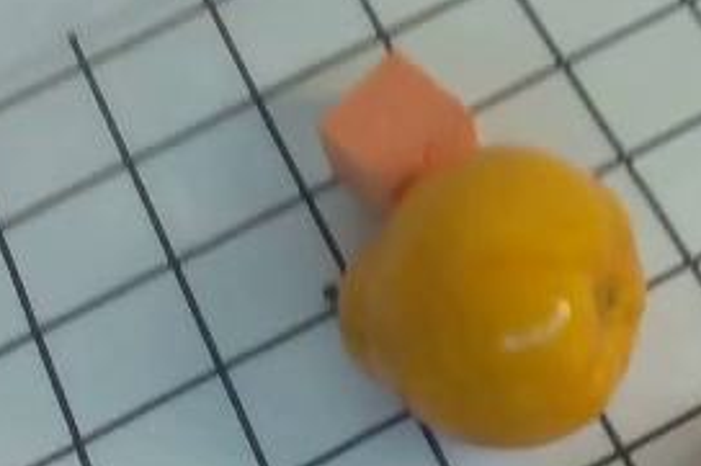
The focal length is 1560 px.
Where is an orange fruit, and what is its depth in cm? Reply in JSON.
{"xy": [493, 305], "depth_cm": 40.2}
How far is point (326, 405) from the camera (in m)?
0.474
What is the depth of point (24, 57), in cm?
54.4
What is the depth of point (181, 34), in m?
0.547
